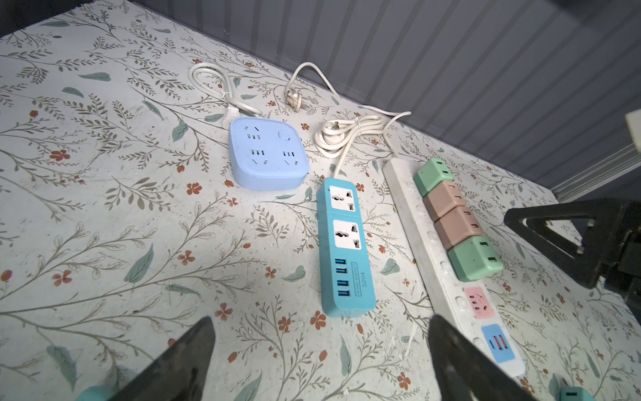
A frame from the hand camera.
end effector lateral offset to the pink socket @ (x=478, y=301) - 8 inches right
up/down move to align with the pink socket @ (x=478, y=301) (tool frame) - 6 inches down
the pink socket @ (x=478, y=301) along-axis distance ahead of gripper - 5 inches
